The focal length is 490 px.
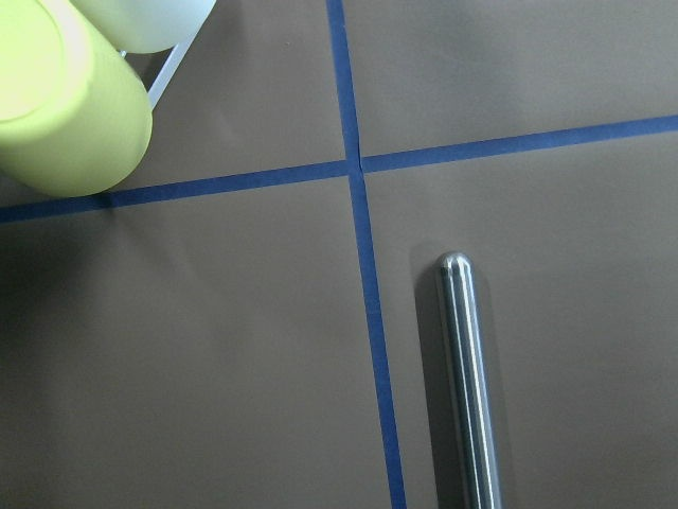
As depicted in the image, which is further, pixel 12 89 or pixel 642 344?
pixel 642 344

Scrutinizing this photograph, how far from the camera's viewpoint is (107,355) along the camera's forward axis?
32.1 centimetres

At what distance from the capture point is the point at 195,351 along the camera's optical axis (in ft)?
1.044

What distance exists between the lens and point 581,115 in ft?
0.992

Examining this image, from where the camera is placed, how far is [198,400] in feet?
1.044

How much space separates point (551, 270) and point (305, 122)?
0.587 ft

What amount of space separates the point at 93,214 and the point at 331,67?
180 mm

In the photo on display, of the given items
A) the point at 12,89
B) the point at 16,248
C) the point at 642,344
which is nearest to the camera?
the point at 12,89

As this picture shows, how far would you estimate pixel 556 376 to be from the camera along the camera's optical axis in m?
0.303

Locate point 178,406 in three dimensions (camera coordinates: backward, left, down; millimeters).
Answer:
(-319, 104, 97)

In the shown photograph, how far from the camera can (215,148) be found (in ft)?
1.036

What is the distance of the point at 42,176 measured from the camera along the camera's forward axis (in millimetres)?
214

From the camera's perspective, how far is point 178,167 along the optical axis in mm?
317

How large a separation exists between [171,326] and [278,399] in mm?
84

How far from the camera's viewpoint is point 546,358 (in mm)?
304

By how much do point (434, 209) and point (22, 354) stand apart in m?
0.286

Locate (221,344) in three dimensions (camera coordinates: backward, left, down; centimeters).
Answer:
(-31.7, 7.6, 5.6)

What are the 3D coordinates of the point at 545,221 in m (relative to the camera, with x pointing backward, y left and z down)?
(-0.304, -0.127, -0.022)

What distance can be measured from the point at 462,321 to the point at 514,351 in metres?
0.038

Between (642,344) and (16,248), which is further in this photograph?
(16,248)

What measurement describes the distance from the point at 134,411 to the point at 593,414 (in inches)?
11.44

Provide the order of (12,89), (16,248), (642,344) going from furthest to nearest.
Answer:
(16,248), (642,344), (12,89)
